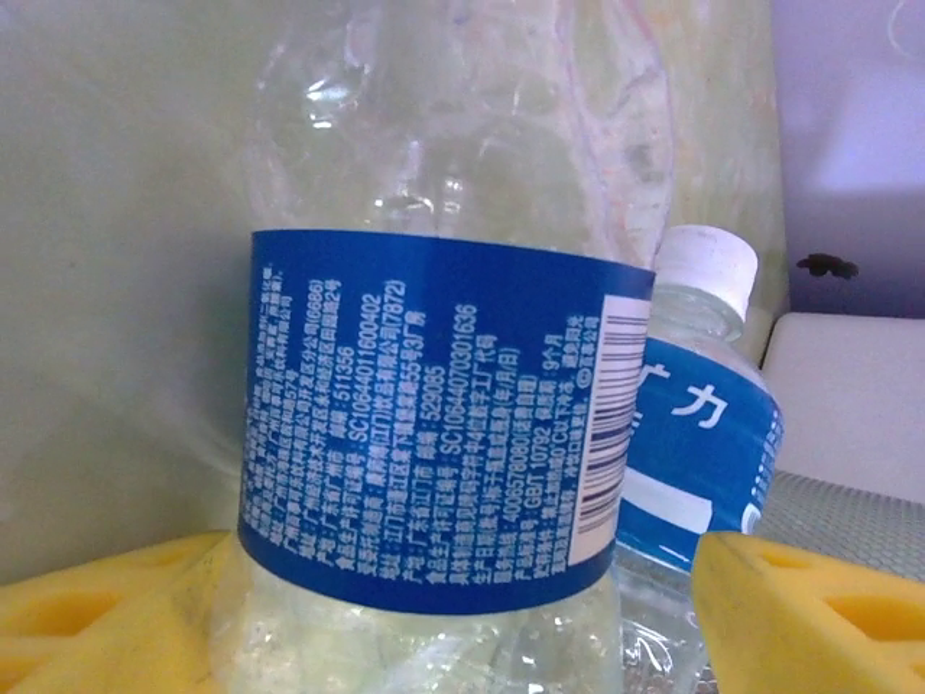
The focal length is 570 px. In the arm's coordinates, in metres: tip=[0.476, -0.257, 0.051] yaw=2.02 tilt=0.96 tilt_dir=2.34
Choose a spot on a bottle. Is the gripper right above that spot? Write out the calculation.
Bottle: at (457, 158)
Going straight down, the gripper lands at: (469, 524)
Gap right in the picture ≈ 0.033 m, ignoring height (the point only appears left of the landing spot because of the viewpoint)
Gap up in the picture ≈ 0.061 m
Picture right, in the arm's axes = (cos(yaw), sin(yaw)) = (cos(2.02), sin(2.02)) = (-0.434, 0.901)
Picture up, in the arm's axes = (-sin(yaw), cos(yaw)) = (-0.901, -0.434)
Move = gap right · picture right + gap up · picture up = 0.033 · (-0.434, 0.901) + 0.061 · (-0.901, -0.434) = (-0.069, 0.003) m
New position = tip + move = (0.476, -0.257) + (-0.069, 0.003) = (0.407, -0.254) m
Distance to move = √((-0.069)² + 0.003²) = 0.069 m
Lined up (within 0.02 m)? 0.069 ≥ 0.02, so no
